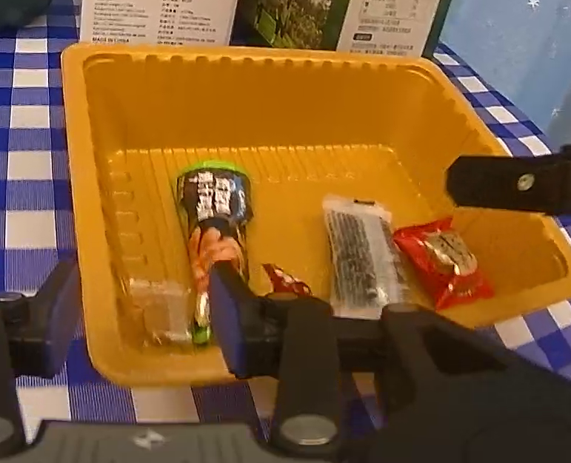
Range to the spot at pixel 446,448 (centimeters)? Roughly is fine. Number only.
6
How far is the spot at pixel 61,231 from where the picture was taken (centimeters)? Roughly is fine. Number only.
29
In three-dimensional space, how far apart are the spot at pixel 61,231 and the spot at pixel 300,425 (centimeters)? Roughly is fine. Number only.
25
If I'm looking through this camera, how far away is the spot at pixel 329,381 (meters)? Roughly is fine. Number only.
0.08
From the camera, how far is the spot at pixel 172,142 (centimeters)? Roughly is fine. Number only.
35
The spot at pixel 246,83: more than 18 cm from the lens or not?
yes
